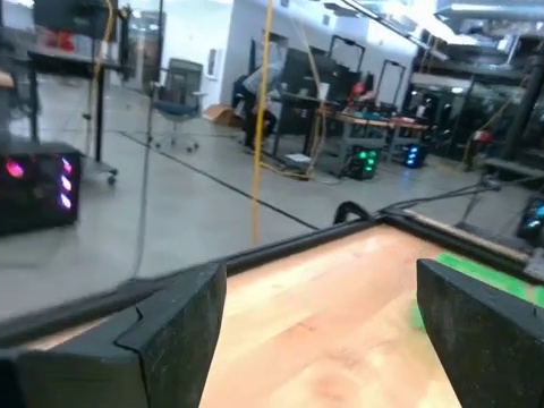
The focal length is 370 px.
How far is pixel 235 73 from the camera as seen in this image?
5.853 m

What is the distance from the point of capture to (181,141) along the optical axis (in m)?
5.172

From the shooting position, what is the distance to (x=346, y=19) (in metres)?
5.283

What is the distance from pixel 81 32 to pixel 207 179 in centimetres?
165.6

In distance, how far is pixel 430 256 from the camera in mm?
664

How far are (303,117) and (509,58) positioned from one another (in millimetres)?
2787

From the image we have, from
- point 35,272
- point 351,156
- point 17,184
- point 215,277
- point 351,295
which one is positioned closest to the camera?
point 215,277

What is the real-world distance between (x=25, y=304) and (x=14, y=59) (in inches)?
71.86

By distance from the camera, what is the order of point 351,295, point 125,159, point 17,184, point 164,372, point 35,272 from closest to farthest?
point 164,372
point 351,295
point 35,272
point 17,184
point 125,159

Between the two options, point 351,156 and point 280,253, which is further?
point 351,156

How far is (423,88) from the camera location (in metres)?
5.195

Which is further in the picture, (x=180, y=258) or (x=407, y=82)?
(x=407, y=82)

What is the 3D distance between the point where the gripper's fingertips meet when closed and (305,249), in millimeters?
495

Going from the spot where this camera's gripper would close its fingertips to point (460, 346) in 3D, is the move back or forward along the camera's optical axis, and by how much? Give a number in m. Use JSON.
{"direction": "back", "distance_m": 0.028}

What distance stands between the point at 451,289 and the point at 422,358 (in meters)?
0.357

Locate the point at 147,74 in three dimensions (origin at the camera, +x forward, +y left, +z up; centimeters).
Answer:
(482.7, 160.9, 168.8)

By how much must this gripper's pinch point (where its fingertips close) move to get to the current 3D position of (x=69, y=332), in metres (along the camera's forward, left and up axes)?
(0.223, 0.195, -0.096)

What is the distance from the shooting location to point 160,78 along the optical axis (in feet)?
15.934

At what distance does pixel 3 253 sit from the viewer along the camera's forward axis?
1.993 m

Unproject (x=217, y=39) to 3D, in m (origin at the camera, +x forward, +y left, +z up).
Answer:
(5.584, 0.825, 2.493)

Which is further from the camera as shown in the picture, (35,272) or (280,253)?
(35,272)

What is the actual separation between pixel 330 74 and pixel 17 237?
390.5 centimetres

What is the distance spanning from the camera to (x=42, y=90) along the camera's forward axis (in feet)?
10.100

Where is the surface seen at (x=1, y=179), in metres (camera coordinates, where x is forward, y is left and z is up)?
(2.064, 1.494, 0.135)

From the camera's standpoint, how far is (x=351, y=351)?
38.1cm

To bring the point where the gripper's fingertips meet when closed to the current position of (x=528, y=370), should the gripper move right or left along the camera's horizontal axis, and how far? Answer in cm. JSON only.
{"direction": "right", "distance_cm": 3.1}

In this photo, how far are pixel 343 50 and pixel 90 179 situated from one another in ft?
13.059
